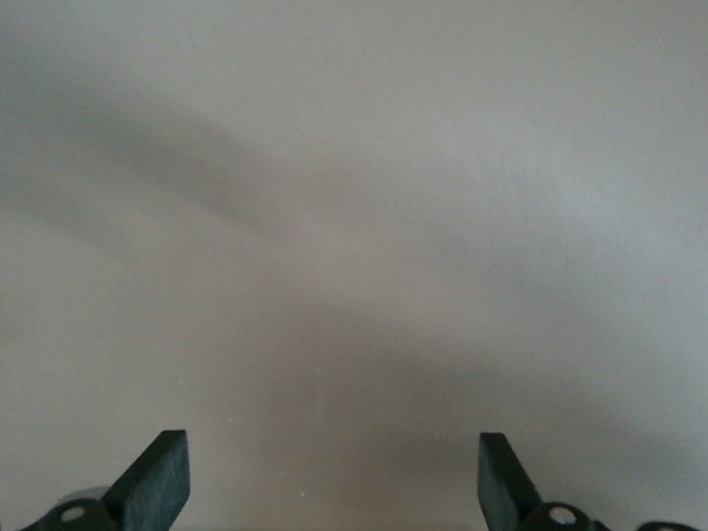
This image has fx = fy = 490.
Question: Estimate depth: the surface at (509, 254). Answer in centimetres.
Answer: Approximately 30.8 cm.

Question: I want to know how far the surface at (153, 381) is from the camera. Answer in centimetres.
Answer: 31.8 cm, roughly.

Question: How much further from the camera does the surface at (458, 498) appear to be than the surface at (482, 90) (centimetres)?
Answer: It's 11.0 cm deeper.

Question: Which is the closer of the two, the surface at (83, 164) or the surface at (706, 283)?
Answer: It's the surface at (83, 164).

Question: What's the distance to the surface at (282, 300) from the camera position (centimetres)?
Answer: Roughly 30.6 cm from the viewpoint.

Question: How far apart, point to point, are the surface at (706, 283) and the surface at (509, 254) (centimetres)?
Answer: Roughly 14.7 cm.

